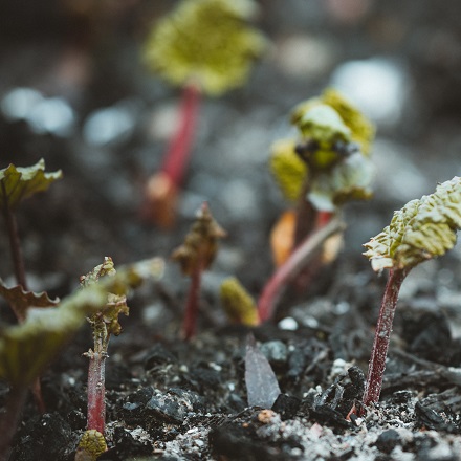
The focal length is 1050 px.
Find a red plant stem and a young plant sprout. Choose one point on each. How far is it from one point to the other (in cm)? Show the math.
Red plant stem: pixel (382, 335), depth ≈ 32.9 cm
Young plant sprout: pixel (423, 245), depth ≈ 30.9 cm
Gap in the image plane ≈ 3.1 cm
Depth gap = 32.9 - 30.9 = 2.0 cm
Distance = sqrt(gap in the image plane^2 + depth gap^2) = sqrt(3.1^2 + 2.0^2) = 3.7 cm
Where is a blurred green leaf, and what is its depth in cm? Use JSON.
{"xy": [343, 183], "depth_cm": 39.1}
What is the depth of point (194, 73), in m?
0.490
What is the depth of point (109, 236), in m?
0.482
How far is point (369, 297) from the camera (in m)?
0.418
